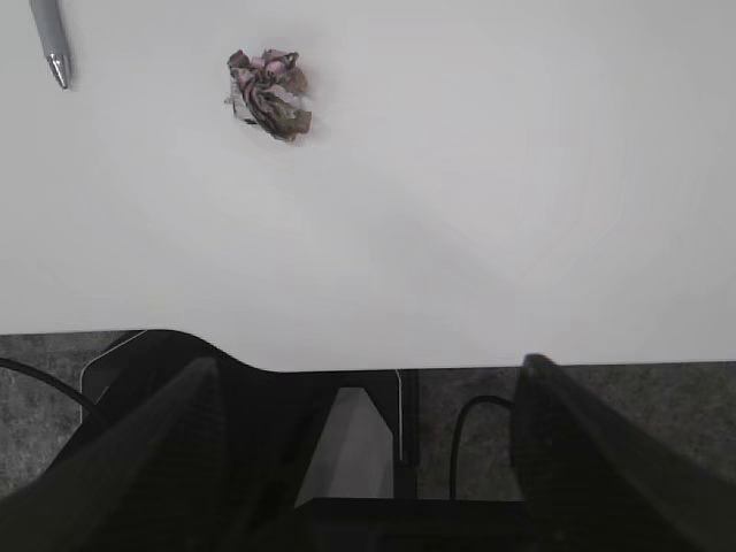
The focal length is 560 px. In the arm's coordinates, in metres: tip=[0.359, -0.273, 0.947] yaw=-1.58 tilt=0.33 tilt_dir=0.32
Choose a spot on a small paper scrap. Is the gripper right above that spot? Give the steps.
Small paper scrap: at (267, 83)
Where the gripper would land: (394, 266)
Gap right in the picture ~ -0.059 m
Gap up in the picture ~ 0.087 m
Picture right, in the arm's axes = (cos(yaw), sin(yaw)) = (cos(-1.58), sin(-1.58)) = (-0.009, -1.000)
Picture up, in the arm's axes = (-sin(yaw), cos(yaw)) = (1.000, -0.009)
Move = gap right * picture right + gap up * picture up = -0.059 * (-0.009, -1.000) + 0.087 * (1.000, -0.009) = (0.088, 0.058) m
New position = tip + move = (0.359, -0.273) + (0.088, 0.058) = (0.447, -0.215) m
Length of the move = sqrt(0.088**2 + 0.058**2) = 0.105 m
Lined up (within 0.02 m)? 0.105 >= 0.02, so no
